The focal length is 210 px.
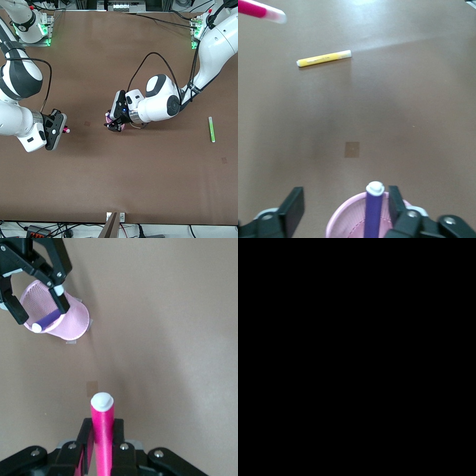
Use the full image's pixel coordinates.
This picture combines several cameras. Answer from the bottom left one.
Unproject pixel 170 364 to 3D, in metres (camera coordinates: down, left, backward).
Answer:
(0.013, -0.092, -0.364)

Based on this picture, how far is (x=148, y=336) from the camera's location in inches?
14.91

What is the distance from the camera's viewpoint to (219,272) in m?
0.355

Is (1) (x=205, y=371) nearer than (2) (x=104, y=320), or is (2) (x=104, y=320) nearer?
(1) (x=205, y=371)

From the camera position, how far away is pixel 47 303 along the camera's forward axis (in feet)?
1.219

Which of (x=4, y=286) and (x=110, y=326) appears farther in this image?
(x=110, y=326)

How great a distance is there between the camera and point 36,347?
440mm

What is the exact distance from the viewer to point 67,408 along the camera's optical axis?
410 millimetres

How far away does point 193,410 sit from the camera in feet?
1.145

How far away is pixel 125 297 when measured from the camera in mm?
395

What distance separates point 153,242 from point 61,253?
0.235 meters

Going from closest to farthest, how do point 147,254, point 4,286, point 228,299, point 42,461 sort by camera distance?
point 42,461, point 4,286, point 228,299, point 147,254

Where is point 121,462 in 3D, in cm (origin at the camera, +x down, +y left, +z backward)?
(5.3, -0.1, -10.3)

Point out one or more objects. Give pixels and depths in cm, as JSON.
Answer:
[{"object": "magenta pen", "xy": [102, 424], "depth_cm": 13.8}]

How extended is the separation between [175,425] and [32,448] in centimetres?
29.0

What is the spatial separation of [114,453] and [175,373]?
26.8 centimetres

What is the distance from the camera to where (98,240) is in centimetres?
42.0

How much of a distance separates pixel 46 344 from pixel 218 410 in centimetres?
35.0
